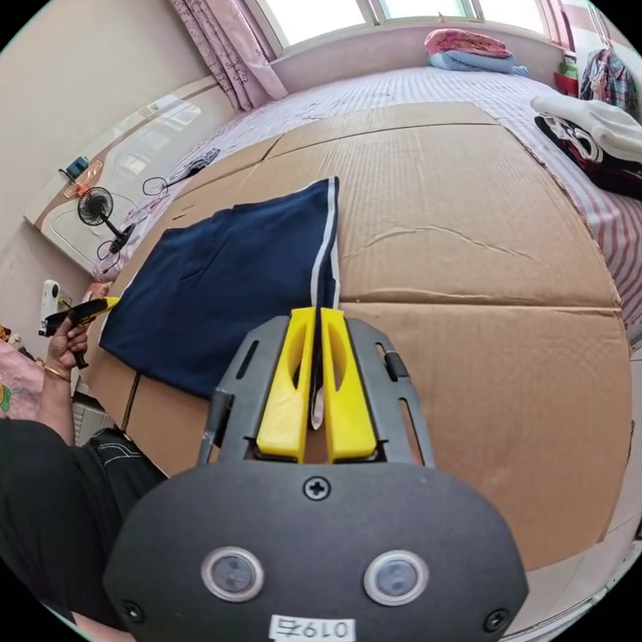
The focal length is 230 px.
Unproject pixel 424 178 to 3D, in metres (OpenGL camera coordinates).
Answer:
(0.265, 0.361, -0.487)

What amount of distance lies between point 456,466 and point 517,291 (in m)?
0.28

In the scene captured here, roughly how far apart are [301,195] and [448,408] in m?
0.56

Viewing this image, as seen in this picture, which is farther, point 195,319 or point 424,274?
point 195,319

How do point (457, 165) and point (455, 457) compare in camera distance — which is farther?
point (457, 165)

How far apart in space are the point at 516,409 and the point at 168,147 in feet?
11.69

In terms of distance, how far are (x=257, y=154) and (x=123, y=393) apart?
1295 millimetres

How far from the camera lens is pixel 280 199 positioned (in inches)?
22.85

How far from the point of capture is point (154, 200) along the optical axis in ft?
5.50

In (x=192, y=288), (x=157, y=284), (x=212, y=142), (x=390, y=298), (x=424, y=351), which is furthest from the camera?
(x=212, y=142)

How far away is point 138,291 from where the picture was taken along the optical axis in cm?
71.4

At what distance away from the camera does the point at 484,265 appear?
1.086 ft

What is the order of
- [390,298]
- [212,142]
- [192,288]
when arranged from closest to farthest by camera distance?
1. [390,298]
2. [192,288]
3. [212,142]

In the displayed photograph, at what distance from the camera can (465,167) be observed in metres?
0.46

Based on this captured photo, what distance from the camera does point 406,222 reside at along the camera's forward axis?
437mm

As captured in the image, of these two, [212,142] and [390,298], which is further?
[212,142]

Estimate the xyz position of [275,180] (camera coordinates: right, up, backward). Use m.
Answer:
(-0.171, 0.531, -0.766)

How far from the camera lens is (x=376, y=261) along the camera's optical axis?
0.42 meters

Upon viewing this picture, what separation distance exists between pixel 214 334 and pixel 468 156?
825 millimetres

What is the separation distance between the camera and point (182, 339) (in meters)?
0.49

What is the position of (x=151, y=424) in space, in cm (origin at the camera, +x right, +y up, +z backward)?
(-41.9, -25.9, -44.2)

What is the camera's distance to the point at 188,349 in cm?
46.9

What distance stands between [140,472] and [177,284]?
1.742 ft
